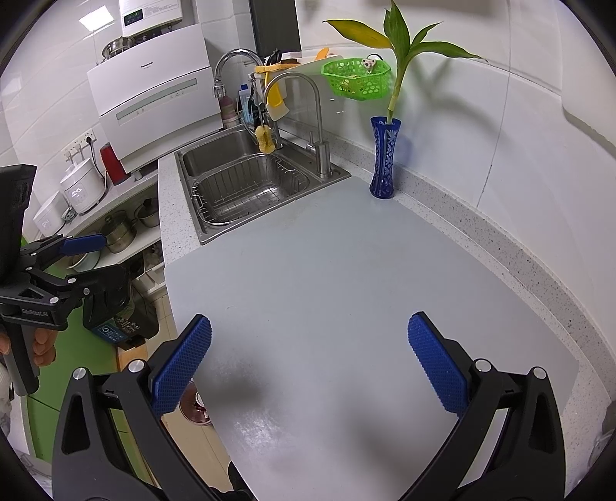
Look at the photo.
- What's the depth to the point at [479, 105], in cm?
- I'd say 25.4 centimetres.
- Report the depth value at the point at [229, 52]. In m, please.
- 0.521 metres from the camera.
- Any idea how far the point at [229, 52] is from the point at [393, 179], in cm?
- Best guess: 63.7 centimetres.
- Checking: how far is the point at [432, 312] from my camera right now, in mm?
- The camera is 311 millimetres from the point at [432, 312].
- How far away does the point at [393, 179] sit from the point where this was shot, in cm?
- The camera is 51.9 centimetres from the point at [393, 179].
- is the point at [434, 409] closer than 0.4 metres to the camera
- yep
